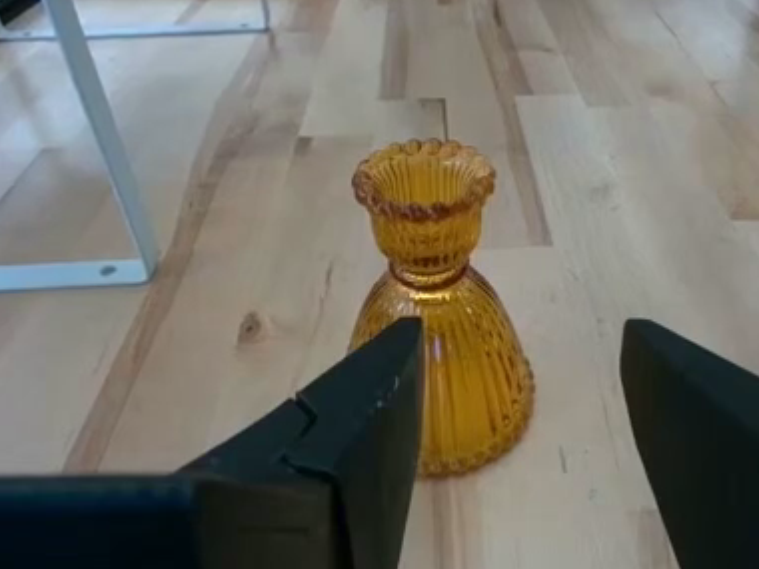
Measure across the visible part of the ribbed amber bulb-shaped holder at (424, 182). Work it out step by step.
Physical size: about 10.3 cm
Edge pixels: (401, 144), (462, 472)
Size in the image = sqrt((462 - 401)^2 + (472 - 144)^2) = 334 px
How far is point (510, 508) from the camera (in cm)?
19.3
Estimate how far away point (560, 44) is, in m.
0.495
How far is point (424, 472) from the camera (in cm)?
20.2
